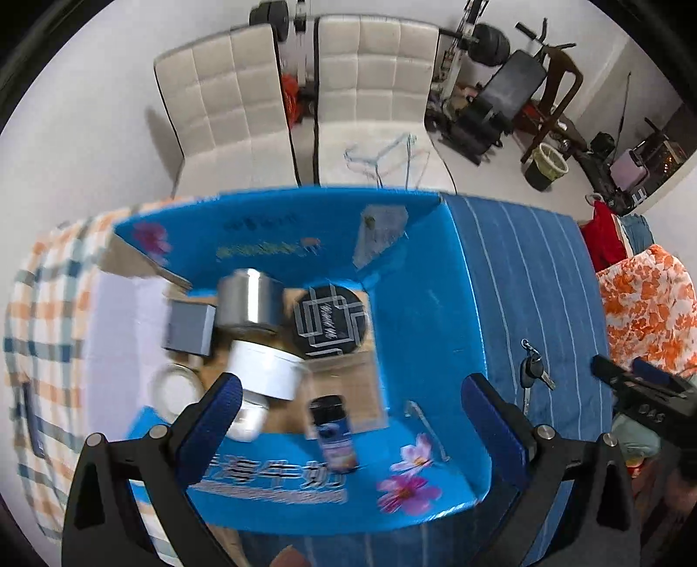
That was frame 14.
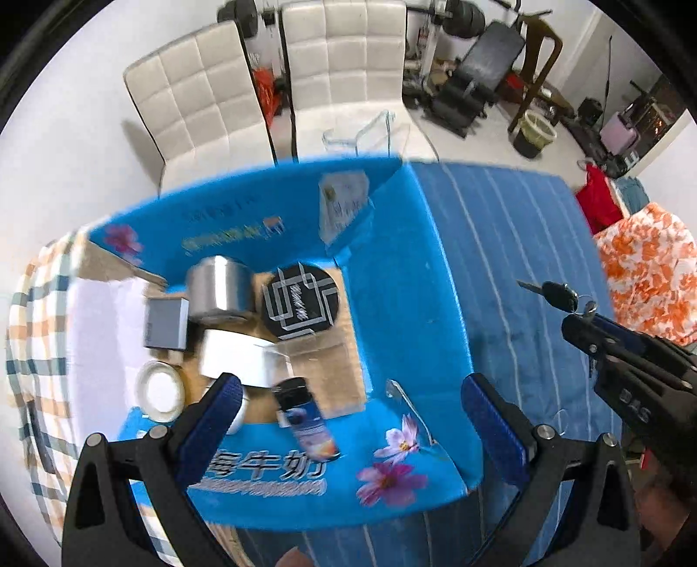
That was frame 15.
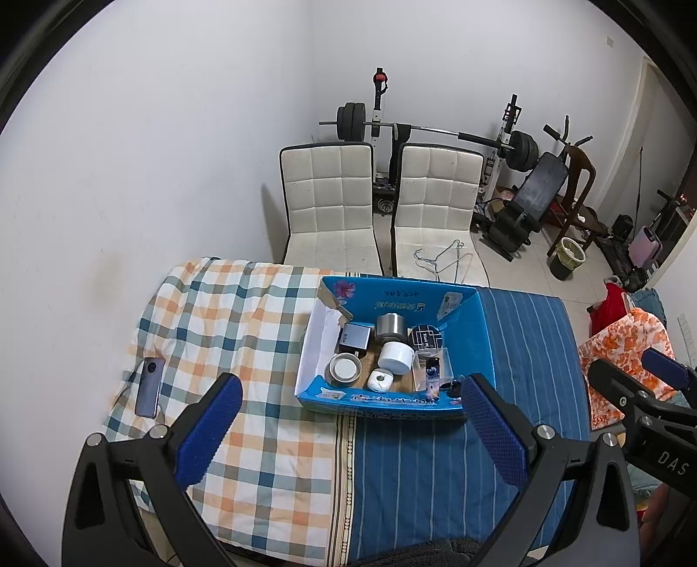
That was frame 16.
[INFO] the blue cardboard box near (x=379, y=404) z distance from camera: 40.8 cm.
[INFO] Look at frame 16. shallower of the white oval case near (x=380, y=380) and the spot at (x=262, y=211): The white oval case near (x=380, y=380).
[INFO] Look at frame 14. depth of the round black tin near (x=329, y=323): 25.0 cm.
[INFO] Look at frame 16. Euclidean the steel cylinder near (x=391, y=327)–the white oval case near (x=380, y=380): 10.9 cm.
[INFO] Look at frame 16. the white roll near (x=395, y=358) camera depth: 49.3 cm.
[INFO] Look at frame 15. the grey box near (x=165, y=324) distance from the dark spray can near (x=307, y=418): 18.2 cm.
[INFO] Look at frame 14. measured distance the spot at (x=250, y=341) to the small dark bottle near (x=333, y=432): 14.5 cm.
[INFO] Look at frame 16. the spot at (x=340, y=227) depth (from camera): 125.8 cm.
